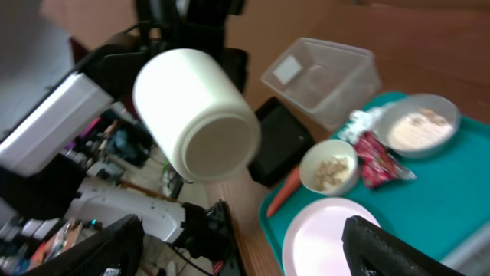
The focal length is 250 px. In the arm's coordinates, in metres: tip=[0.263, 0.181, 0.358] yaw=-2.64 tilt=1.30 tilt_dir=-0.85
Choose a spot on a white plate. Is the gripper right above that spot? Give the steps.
White plate: at (314, 257)
Going straight down, the gripper lands: below the image
Error right in the image ≈ -0.132 m
Error up in the image ≈ 0.121 m
Image right, in the arm's axes = (cos(yaw), sin(yaw)) = (cos(-2.64), sin(-2.64)) = (-0.877, -0.481)
Image up, in the arm's axes = (-sin(yaw), cos(yaw)) = (0.481, -0.877)
Move = error right · image right + error up · image up = -0.132 · (-0.877, -0.481) + 0.121 · (0.481, -0.877) = (0.174, -0.043) m
New position = tip + move = (0.263, 0.181) + (0.174, -0.043) = (0.437, 0.138) m
Distance to move = √(0.174² + (-0.043)²) = 0.179 m
Lined up (within 0.02 m)? 0.179 ≥ 0.02, so no
